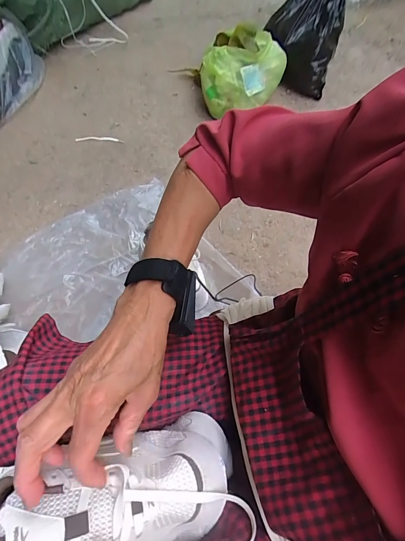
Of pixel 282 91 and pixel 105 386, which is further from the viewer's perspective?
pixel 282 91

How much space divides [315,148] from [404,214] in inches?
3.67

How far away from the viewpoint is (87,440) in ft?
0.761

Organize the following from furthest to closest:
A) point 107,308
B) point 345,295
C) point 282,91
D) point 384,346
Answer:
point 282,91 → point 107,308 → point 345,295 → point 384,346

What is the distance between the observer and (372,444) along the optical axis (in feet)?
0.750

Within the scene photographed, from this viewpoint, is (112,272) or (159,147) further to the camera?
(159,147)

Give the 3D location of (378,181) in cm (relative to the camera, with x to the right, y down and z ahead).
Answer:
(11.9, -6.0, 21.6)

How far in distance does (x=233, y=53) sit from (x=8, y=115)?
76.4 cm

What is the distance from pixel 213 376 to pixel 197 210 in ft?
0.611

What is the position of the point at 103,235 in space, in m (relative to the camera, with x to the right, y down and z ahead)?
(-0.279, -0.098, 0.896)

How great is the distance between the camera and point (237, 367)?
13.54 inches

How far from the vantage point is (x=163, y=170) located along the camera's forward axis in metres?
1.009

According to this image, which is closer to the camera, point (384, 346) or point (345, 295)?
point (384, 346)

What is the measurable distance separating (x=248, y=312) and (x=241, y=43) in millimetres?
940

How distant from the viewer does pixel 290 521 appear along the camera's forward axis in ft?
0.822

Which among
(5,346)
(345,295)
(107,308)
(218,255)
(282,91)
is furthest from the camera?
(282,91)

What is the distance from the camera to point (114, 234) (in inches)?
35.48

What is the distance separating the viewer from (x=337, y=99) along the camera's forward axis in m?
1.136

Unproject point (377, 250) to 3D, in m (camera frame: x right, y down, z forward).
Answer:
(0.128, -0.015, 0.232)

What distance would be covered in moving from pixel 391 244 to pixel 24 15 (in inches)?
54.62

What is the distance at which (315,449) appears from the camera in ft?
0.876

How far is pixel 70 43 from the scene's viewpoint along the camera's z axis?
1.207 m

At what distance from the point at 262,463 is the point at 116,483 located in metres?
0.131
